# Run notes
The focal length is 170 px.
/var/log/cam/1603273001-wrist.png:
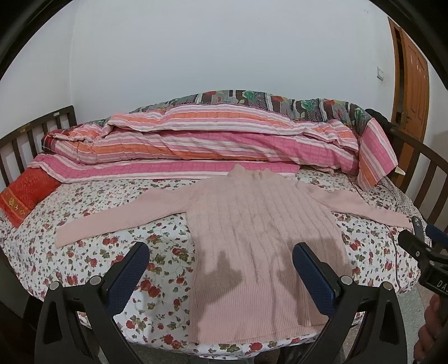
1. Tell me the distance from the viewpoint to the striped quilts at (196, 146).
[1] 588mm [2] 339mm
[1] 588mm
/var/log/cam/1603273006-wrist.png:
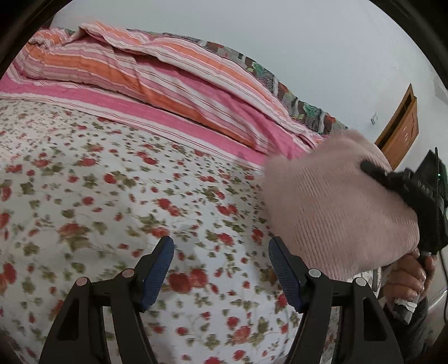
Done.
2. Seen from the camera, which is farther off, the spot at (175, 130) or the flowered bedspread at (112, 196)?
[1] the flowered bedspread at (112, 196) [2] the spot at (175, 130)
[2] the spot at (175, 130)
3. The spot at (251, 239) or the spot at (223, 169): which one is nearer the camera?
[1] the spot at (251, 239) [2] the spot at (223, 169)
[1] the spot at (251, 239)
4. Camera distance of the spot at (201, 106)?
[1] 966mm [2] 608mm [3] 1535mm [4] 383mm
[4] 383mm
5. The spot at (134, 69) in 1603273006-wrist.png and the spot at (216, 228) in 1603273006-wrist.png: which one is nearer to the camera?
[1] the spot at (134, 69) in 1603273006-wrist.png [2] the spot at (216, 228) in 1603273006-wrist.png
[2] the spot at (216, 228) in 1603273006-wrist.png
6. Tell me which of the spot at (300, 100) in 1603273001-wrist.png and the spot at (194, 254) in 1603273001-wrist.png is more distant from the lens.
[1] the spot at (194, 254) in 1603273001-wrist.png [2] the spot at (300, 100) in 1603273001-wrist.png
[2] the spot at (300, 100) in 1603273001-wrist.png
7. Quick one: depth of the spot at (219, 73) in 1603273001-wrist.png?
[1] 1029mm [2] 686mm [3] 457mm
[2] 686mm
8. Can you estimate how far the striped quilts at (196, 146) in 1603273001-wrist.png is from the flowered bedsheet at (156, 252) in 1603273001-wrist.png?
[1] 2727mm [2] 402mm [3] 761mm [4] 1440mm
[2] 402mm
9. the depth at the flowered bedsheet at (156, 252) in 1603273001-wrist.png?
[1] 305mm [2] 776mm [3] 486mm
[1] 305mm
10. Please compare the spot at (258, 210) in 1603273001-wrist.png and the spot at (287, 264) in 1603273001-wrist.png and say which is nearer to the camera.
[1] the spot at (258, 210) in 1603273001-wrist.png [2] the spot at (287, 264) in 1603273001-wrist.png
[2] the spot at (287, 264) in 1603273001-wrist.png
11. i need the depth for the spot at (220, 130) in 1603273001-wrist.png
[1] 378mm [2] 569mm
[2] 569mm
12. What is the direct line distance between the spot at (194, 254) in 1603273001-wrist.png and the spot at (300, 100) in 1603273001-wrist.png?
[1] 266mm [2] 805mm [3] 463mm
[2] 805mm
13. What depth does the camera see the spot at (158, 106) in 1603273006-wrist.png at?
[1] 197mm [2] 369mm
[2] 369mm
